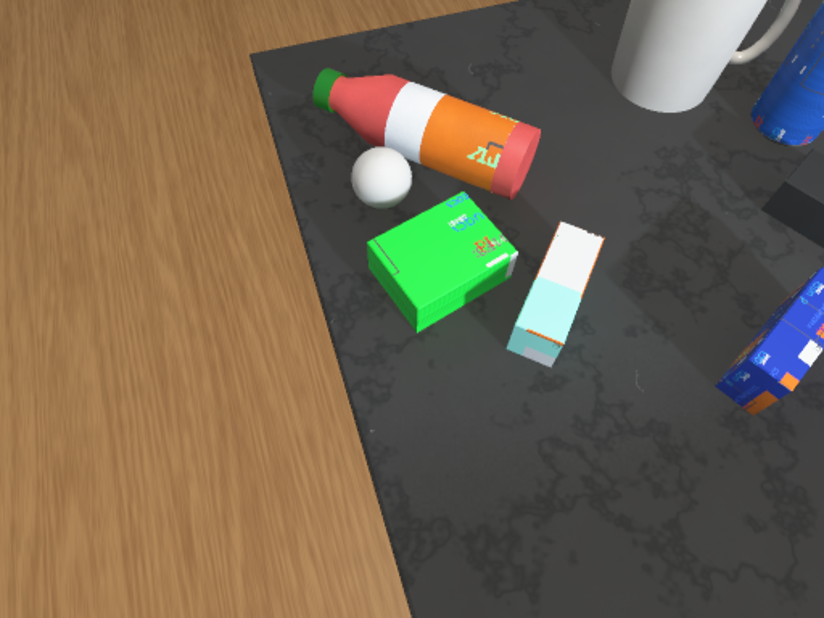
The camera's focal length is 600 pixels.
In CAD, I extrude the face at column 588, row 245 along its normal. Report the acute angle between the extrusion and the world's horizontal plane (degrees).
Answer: 90
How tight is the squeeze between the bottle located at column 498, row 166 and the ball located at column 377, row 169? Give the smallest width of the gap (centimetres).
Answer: 0.7
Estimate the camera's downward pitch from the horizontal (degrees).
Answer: 61
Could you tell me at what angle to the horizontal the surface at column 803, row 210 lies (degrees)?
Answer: 90
